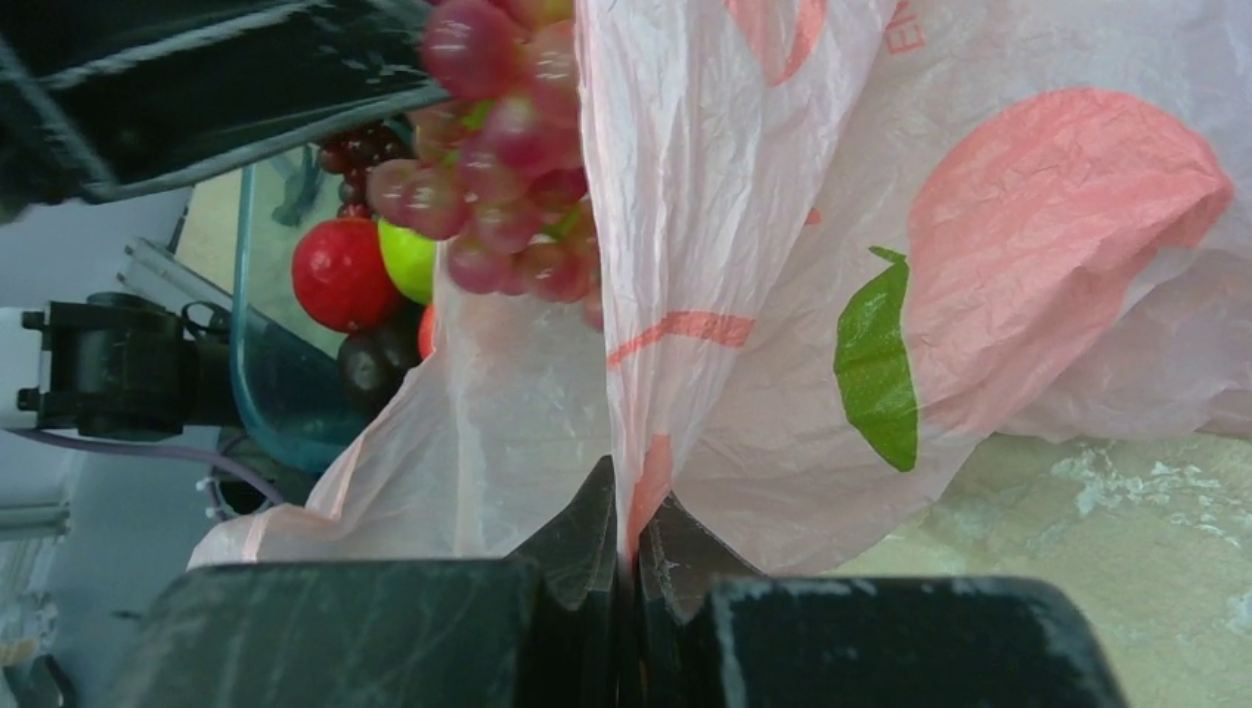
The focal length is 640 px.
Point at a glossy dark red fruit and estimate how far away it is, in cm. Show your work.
Position in the image: (350, 298)
Edges: (321, 223), (361, 329)
Size in the image = sqrt((361 - 321)**2 + (329 - 223)**2) = 113 px
Actual size ~ 7.0 cm
Depth = focal length * actual size / size in the image = 640 * 7.0 / 113 = 39.6 cm
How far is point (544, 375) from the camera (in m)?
0.229
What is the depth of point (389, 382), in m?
0.369
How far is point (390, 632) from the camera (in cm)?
3.1
